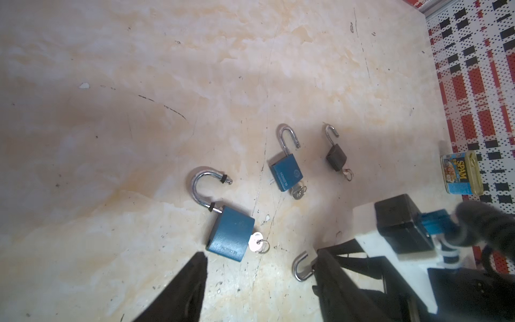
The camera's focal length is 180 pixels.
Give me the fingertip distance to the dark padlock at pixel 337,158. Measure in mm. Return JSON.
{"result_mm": 227}

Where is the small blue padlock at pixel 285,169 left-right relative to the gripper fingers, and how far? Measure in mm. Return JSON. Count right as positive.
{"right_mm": 33}

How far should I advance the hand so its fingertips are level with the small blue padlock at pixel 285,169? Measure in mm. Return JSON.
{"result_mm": 140}

